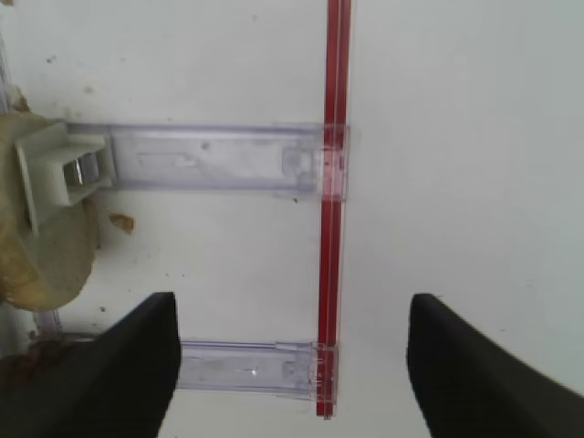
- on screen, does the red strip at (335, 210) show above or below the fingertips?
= above
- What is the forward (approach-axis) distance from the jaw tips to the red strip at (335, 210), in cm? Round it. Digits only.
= 11
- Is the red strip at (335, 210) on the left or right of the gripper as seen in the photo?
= right
